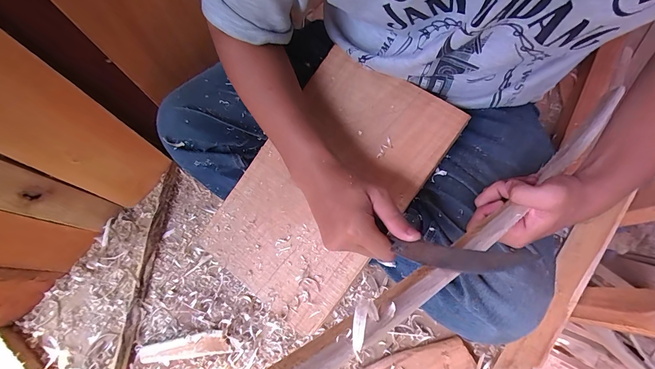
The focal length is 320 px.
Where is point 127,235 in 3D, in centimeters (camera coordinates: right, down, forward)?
(-36.1, 9.2, 57.2)

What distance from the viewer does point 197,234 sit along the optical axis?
0.576 m

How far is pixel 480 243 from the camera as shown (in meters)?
0.257

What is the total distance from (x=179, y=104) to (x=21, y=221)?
272mm

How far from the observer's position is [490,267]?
21.9 centimetres

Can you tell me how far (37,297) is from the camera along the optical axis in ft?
1.763

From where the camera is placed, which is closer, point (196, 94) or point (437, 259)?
point (437, 259)

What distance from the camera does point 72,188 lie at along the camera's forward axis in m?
0.481

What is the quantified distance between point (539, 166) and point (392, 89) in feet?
0.664

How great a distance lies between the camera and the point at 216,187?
0.469 m

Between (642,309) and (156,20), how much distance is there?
71.5cm

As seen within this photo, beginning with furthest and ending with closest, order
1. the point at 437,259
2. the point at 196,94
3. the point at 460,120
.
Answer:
1. the point at 196,94
2. the point at 460,120
3. the point at 437,259

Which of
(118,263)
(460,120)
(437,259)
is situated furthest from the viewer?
(118,263)

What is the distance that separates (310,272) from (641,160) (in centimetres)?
34.9

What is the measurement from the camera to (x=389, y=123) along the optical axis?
0.392 m

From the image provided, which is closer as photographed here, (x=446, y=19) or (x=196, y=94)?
(x=446, y=19)

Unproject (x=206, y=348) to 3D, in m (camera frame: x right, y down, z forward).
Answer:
(-0.192, 0.260, 0.505)

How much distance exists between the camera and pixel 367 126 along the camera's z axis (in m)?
0.401

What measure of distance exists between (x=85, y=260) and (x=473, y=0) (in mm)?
684

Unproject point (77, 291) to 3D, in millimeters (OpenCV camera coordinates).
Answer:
(-434, 186, 551)

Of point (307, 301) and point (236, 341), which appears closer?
point (307, 301)

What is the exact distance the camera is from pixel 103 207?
0.543 m

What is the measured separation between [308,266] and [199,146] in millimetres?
216
